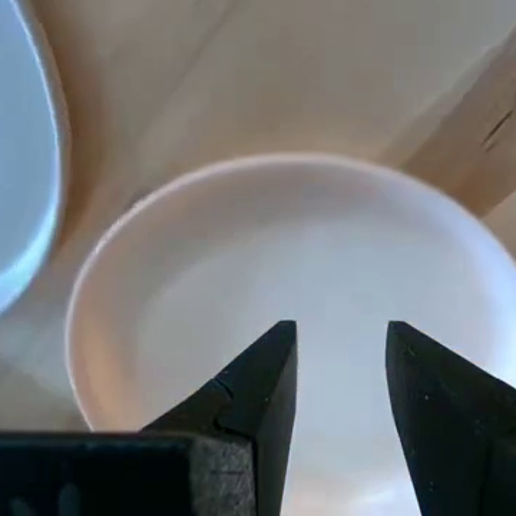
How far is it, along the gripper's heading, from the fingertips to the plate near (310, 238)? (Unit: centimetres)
Roughly 7 cm ahead of the tips.
